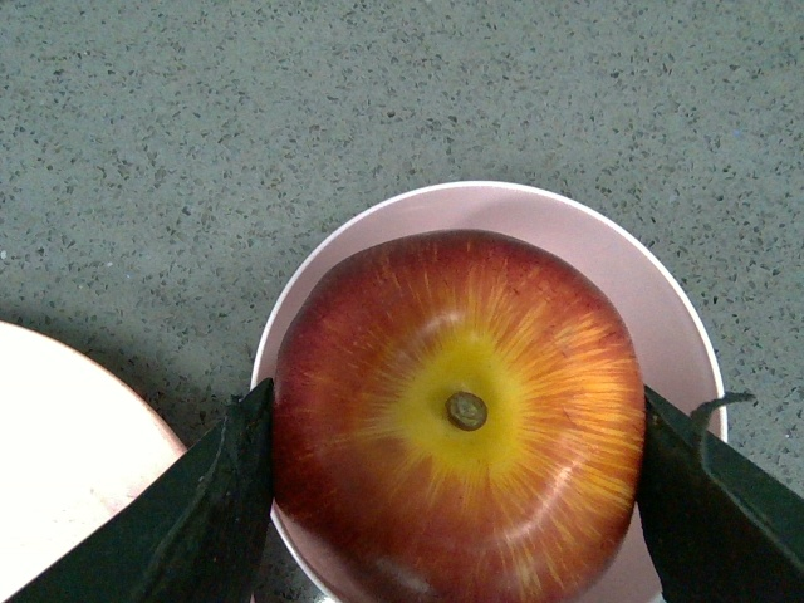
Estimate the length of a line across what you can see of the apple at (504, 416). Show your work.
True size ~ 6.3 cm
Opposite edges: (274, 416), (643, 416)
Apparent size = 643 - 274 = 369 px
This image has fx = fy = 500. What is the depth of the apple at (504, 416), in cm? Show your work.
Distance = focal length * true size / apparent size = 500 * 6.3 / 369 = 8.5 cm
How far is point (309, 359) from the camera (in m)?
0.09
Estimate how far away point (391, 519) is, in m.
0.08
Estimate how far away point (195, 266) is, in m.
0.18
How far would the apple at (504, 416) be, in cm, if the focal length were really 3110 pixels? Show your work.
Distance = focal length * true size / apparent size = 3110 * 6.3 / 369 = 53.1 cm
